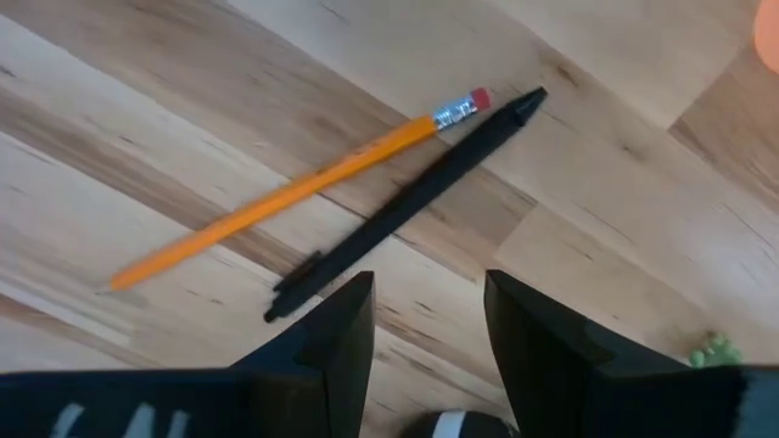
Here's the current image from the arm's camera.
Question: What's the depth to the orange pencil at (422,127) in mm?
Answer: 136

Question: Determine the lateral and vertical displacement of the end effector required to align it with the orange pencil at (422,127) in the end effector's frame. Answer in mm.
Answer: left 2, up 38

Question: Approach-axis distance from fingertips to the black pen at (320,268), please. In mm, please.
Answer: 53

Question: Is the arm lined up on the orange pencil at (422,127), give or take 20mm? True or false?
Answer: false

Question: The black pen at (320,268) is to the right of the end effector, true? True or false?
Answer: false

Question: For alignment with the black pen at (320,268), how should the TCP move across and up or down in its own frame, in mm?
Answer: left 43, down 22

